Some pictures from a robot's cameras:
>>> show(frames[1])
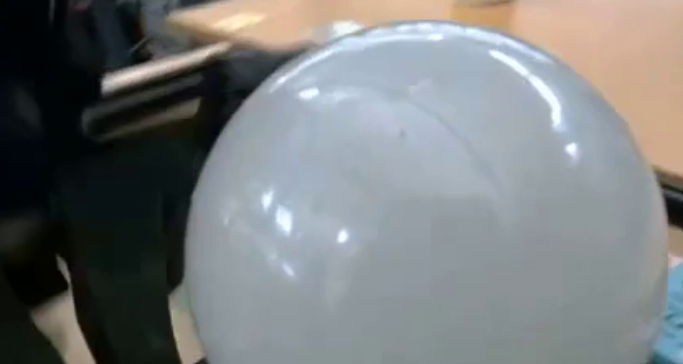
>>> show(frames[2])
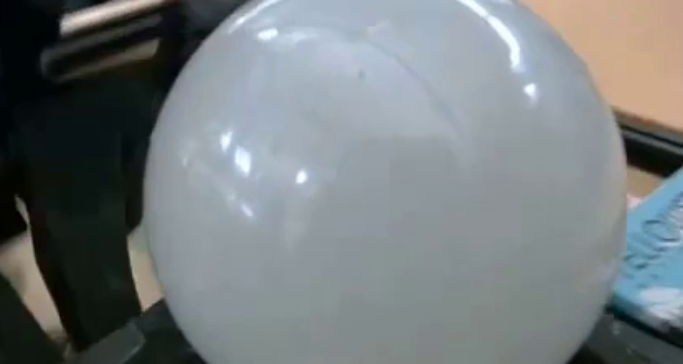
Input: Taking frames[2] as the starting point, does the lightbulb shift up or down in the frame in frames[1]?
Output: down
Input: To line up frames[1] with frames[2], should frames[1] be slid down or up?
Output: up
